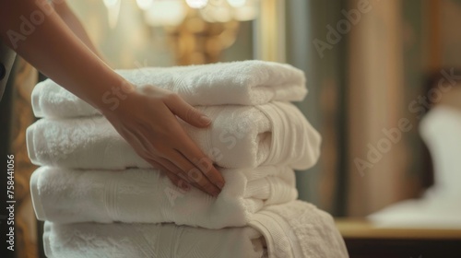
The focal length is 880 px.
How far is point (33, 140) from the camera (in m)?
1.16
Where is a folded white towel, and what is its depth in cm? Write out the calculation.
Pixel: (215, 141)
Endpoints: (29, 144), (317, 135)
Span in pixels = sqrt((317 - 29)^2 + (144 - 135)^2) = 288 px
Real span ≈ 36.0 cm
Depth = focal length * real span / span in pixels = 880 * 36.0 / 288 = 110.0 cm
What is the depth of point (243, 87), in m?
1.03
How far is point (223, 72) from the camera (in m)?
1.05
